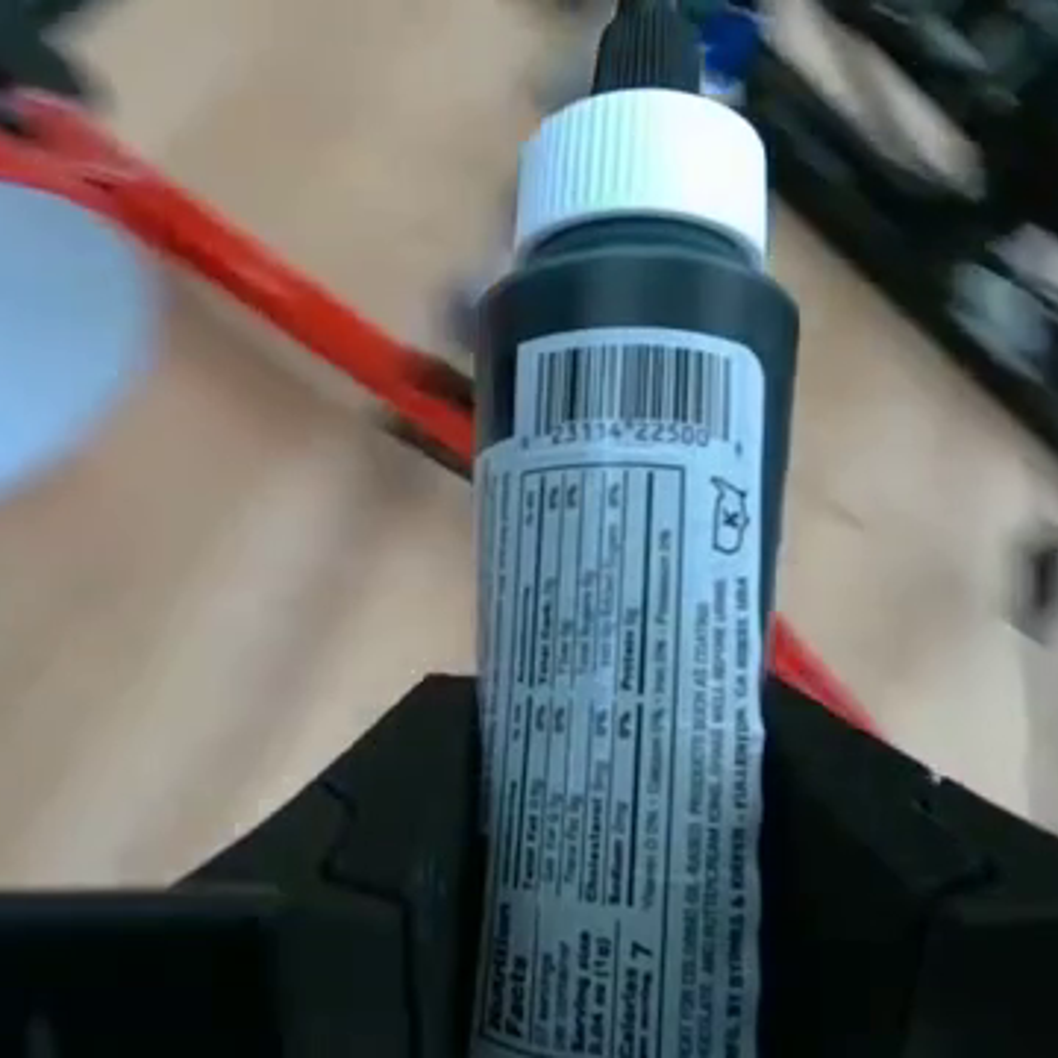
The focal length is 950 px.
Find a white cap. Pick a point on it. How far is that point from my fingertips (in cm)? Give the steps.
Where the fingertips would meet: at (588, 695), depth ≈ 10.9 cm
White cap: at (648, 151), depth ≈ 9.0 cm
Forward = object depth − fingertip depth = 9.0 − 10.9 = -1.9 cm
Right of the fingertips ≈ 0.4 cm
Down from the fingertips ≈ -5.5 cm
Total distance = √(forward² + right² + down²) = √((-1.9)² + 0.4² + (-5.5)²) = 5.8 cm
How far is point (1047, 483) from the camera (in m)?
0.519
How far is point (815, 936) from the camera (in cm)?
7.3
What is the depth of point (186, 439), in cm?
29.2
